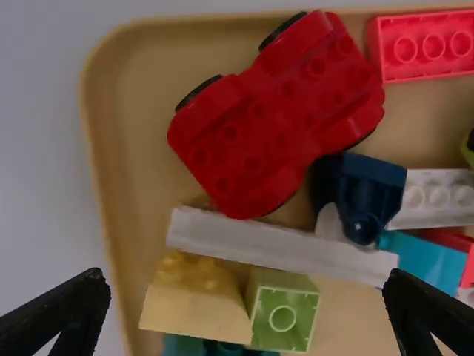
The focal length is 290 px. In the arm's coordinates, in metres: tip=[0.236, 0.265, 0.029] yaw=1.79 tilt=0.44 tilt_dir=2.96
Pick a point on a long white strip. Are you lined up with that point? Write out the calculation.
Long white strip: pixel (277, 248)
Going straight down, the gripper lands at: (229, 253)
Error right in the image: about 0.021 m
Error up in the image: about 0.002 m
Image right, in the arm's axes = (cos(yaw), sin(yaw)) = (cos(1.79), sin(1.79)) = (-0.217, 0.976)
Image up, in the arm's axes = (-sin(yaw), cos(yaw)) = (-0.976, -0.217)
Move = error right * image right + error up * image up = 0.021 * (-0.217, 0.976) + 0.002 * (-0.976, -0.217) = (-0.007, 0.020) m
Target = tip + move = (0.236, 0.265) + (-0.007, 0.020) = (0.229, 0.285) m
Distance to move = sqrt((-0.007)^2 + 0.020^2) = 0.021 m
Lined up (within 0.02 m)? 0.021 >= 0.02, so no
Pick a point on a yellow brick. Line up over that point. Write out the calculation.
Yellow brick: pixel (196, 300)
Going straight down, the gripper lands at: (229, 253)
Error right in the image: about -0.015 m
Error up in the image: about -0.017 m
Image right, in the arm's axes = (cos(yaw), sin(yaw)) = (cos(1.79), sin(1.79)) = (-0.217, 0.976)
Image up, in the arm's axes = (-sin(yaw), cos(yaw)) = (-0.976, -0.217)
Move = error right * image right + error up * image up = -0.015 * (-0.217, 0.976) + (-0.017) * (-0.976, -0.217) = (0.020, -0.011) m
Target = tip + move = (0.236, 0.265) + (0.020, -0.011) = (0.256, 0.254) m
Distance to move = sqrt(0.020^2 + (-0.011)^2) = 0.023 m
Lined up to begin with (within 0.02 m)? 0.023 >= 0.02, so no
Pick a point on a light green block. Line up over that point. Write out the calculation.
Light green block: pixel (283, 310)
Going straight down, the gripper lands at: (229, 253)
Error right in the image: about 0.026 m
Error up in the image: about -0.029 m
Image right, in the arm's axes = (cos(yaw), sin(yaw)) = (cos(1.79), sin(1.79)) = (-0.217, 0.976)
Image up, in the arm's axes = (-sin(yaw), cos(yaw)) = (-0.976, -0.217)
Move = error right * image right + error up * image up = 0.026 * (-0.217, 0.976) + (-0.029) * (-0.976, -0.217) = (0.023, 0.032) m
Target = tip + move = (0.236, 0.265) + (0.023, 0.032) = (0.259, 0.297) m
Distance to move = sqrt(0.023^2 + 0.032^2) = 0.039 m
Lined up to begin with (within 0.02 m)? 0.039 >= 0.02, so no
